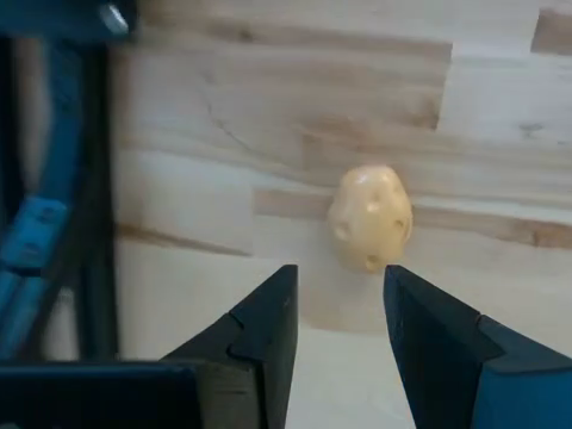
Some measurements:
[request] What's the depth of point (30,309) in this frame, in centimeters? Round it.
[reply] 18 cm
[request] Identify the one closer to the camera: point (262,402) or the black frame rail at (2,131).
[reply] point (262,402)
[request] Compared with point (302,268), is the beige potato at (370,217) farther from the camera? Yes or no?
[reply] no
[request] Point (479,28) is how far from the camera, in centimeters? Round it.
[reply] 19 cm
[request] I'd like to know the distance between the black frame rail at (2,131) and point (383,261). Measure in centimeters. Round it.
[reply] 22 cm
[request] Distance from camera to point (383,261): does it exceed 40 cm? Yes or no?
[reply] no
